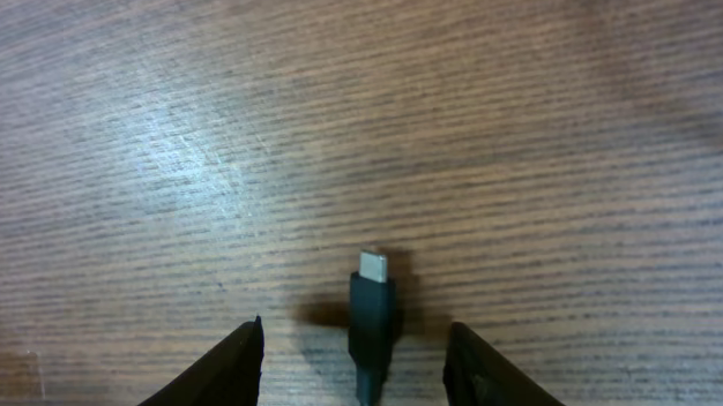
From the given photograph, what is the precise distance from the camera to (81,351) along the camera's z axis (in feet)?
0.387

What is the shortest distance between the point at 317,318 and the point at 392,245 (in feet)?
0.096

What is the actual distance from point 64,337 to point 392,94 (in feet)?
0.421

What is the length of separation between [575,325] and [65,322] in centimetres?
14.9

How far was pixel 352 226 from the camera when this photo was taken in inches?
3.79

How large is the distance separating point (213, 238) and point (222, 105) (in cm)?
3.7

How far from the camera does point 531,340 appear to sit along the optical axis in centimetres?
9.1

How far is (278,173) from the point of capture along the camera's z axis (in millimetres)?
99

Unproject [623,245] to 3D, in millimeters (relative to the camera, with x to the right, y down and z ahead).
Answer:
(59, 9, 84)

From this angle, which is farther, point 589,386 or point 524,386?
point 589,386

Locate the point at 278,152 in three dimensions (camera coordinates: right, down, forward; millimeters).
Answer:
(-22, -13, 98)

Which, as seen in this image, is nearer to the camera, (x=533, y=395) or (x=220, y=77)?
(x=533, y=395)

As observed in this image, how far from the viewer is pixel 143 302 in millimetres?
111

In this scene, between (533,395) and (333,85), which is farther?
(333,85)

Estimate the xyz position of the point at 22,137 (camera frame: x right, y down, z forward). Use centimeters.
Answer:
(-10.6, -2.0, 11.4)

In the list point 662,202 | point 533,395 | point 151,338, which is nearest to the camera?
point 533,395

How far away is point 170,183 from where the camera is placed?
0.105m

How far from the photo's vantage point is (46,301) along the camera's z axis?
119 mm

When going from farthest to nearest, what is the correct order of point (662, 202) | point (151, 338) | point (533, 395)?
point (151, 338)
point (662, 202)
point (533, 395)

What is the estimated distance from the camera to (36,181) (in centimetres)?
11.5

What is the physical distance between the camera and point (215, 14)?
9.8 centimetres

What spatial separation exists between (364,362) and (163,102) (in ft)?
0.292

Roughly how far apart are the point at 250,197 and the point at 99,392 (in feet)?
0.278
